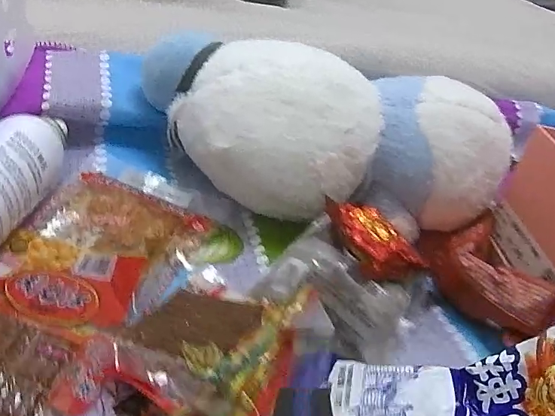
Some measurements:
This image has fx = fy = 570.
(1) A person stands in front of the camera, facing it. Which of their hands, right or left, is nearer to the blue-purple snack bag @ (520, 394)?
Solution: Left.
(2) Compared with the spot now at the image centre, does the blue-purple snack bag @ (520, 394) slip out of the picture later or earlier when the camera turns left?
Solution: Earlier.
